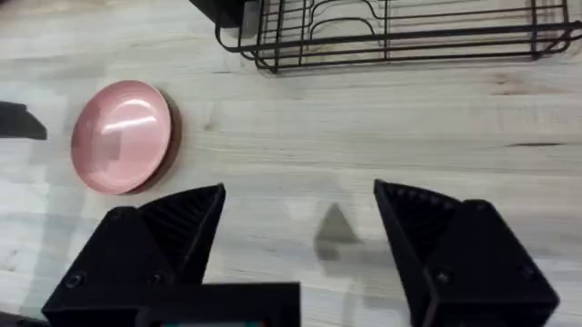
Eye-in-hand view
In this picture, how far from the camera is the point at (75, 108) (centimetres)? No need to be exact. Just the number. 55
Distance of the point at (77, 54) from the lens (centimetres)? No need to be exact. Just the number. 58
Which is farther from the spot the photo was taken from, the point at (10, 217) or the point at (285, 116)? point at (10, 217)
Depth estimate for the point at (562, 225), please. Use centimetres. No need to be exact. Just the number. 34
